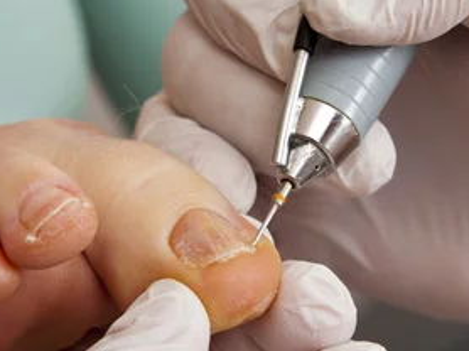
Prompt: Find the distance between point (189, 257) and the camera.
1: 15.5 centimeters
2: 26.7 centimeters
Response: 2

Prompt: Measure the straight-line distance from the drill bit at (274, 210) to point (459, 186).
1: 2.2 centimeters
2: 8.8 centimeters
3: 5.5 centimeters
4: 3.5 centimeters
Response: 2

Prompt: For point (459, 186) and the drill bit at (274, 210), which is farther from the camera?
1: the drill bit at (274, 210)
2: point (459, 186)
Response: 2

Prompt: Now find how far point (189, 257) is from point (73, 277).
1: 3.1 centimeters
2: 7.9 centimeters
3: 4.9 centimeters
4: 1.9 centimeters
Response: 1

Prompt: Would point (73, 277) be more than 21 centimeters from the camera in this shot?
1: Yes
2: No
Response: 1

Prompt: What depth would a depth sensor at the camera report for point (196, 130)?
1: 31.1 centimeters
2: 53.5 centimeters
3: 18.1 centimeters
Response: 1

